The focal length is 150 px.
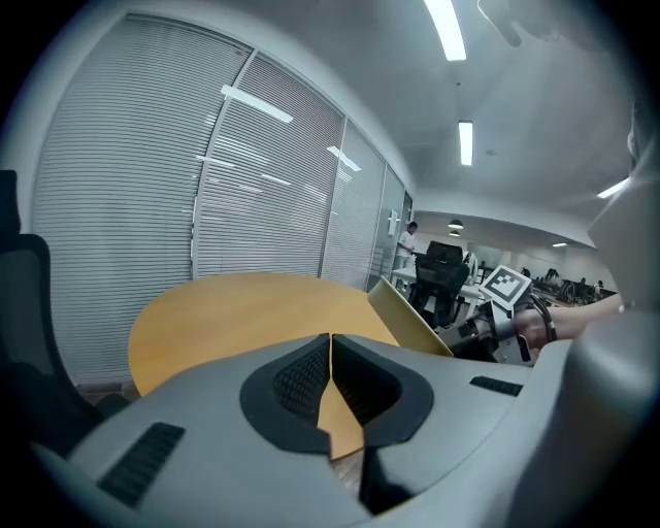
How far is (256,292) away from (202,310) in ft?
0.899

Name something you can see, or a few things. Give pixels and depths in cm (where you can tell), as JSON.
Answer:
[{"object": "table", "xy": [238, 308], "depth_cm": 51.8}, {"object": "container", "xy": [407, 322]}]

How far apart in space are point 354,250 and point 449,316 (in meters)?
1.467

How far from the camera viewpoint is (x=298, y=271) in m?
1.524

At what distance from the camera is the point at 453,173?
9.996 feet

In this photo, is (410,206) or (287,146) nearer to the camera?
(287,146)

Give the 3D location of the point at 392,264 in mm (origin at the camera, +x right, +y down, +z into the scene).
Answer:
(1528, 43, 3737)

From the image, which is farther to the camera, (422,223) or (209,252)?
(422,223)

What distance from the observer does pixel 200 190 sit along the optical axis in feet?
2.408

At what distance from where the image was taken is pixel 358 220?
2149mm

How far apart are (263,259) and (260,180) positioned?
2.018ft

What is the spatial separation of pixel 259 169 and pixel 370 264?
2248 millimetres

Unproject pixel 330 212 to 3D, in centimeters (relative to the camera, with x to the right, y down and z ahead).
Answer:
(-0.8, -55.5, 167.9)

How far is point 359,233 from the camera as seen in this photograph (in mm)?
2236

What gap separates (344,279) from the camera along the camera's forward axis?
2.185 m

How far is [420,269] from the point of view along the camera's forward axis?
160.0cm

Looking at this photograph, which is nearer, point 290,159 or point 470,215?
point 290,159

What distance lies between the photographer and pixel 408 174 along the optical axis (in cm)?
345.8
